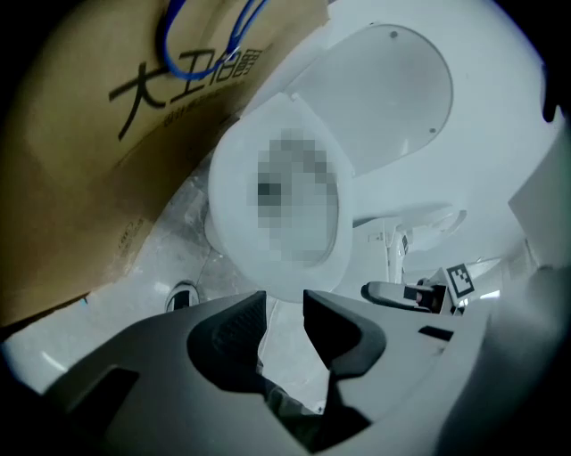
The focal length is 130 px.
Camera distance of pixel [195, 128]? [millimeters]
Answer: 255
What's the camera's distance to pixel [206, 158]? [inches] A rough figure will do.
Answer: 20
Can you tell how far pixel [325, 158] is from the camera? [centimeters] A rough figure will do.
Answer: 33
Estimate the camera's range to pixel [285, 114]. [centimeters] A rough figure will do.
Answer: 24
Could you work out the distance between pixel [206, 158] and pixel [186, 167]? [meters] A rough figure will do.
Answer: 0.16
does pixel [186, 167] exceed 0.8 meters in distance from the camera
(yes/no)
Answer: no
